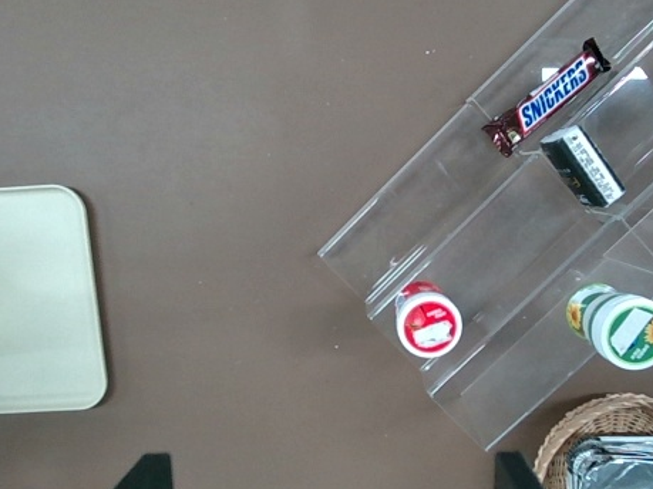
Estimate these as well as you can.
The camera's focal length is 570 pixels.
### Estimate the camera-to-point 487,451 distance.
Roughly 63.8 centimetres

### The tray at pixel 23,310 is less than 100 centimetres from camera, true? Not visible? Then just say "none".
Yes

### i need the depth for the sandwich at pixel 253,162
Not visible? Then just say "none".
none

